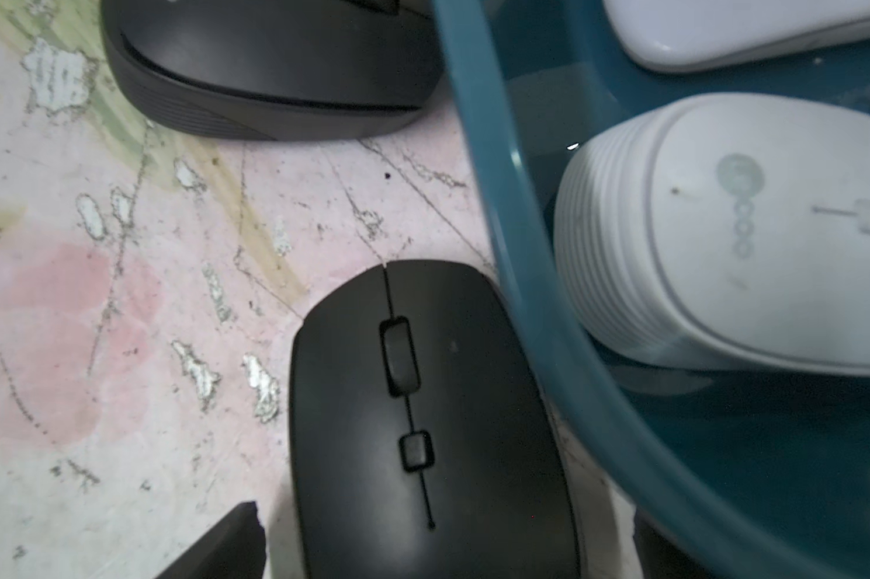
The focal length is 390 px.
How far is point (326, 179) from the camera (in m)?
0.12
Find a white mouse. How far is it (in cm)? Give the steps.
Pixel: (769, 230)
Opposite edges: (768, 367), (779, 97)
Size in pixels = √((779 - 768)² + (367 - 97)²) = 270 px
Actual size ≈ 5.6 cm
Distance from the camera = focal length · actual size / size in pixels = 390 · 5.6 / 270 = 8.1 cm
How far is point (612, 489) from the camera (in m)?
0.10
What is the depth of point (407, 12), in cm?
9.7
